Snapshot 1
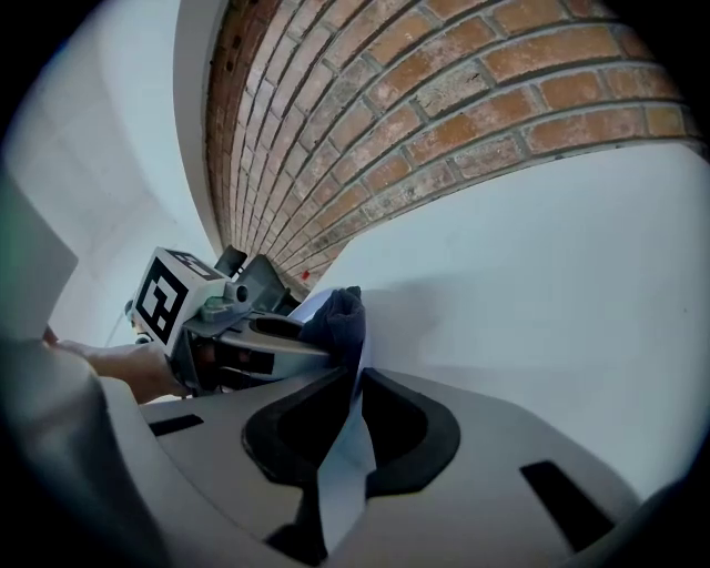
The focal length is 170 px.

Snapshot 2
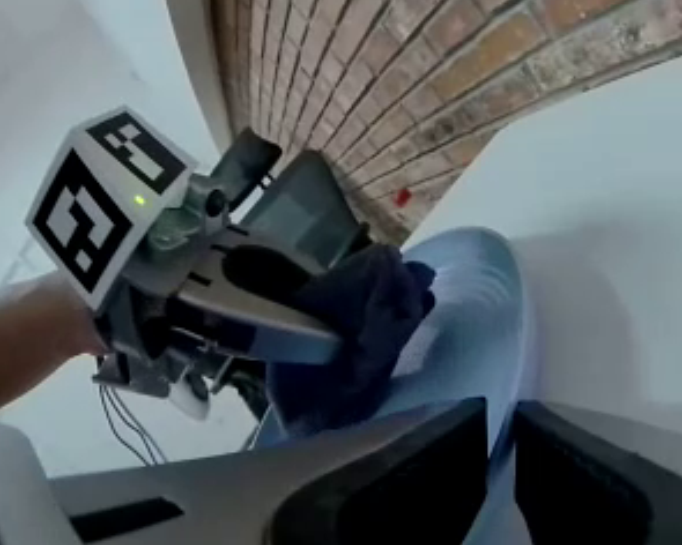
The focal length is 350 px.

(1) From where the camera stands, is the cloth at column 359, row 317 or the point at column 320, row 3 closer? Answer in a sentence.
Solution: The cloth at column 359, row 317 is the nearer one.
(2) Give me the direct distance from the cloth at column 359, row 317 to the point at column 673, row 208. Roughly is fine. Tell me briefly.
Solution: Straight line: 0.19 meters.
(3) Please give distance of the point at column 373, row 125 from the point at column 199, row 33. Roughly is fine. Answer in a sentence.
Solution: They're about 0.65 meters apart.
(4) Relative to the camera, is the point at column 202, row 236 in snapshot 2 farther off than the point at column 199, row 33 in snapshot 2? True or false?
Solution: False.
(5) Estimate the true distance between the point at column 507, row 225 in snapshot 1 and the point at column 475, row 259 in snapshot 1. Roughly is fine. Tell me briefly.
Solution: 0.06 meters or so.
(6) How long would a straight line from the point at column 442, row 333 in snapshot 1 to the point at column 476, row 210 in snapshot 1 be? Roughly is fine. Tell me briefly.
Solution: Around 0.19 meters, point to point.
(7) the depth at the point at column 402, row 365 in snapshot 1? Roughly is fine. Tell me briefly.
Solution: About 0.14 meters.
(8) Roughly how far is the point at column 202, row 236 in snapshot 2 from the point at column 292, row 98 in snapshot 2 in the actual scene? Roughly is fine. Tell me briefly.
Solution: About 0.93 meters apart.
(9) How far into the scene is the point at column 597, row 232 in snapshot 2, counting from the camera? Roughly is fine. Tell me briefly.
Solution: Maybe 0.17 meters.
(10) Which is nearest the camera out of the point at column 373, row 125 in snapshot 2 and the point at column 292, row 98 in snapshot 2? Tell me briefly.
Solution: The point at column 373, row 125 in snapshot 2, it seems.
